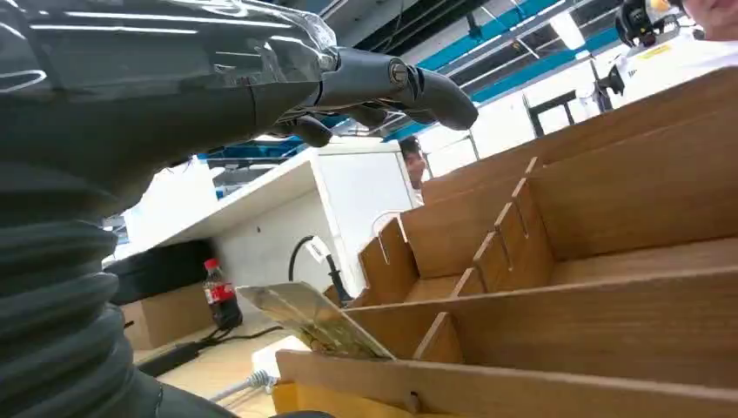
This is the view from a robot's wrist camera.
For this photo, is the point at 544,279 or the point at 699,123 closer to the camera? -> the point at 699,123
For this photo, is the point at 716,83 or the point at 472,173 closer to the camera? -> the point at 716,83
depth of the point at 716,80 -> 6.3 inches
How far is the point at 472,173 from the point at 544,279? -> 4.1 inches
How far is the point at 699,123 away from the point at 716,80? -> 1.0 inches
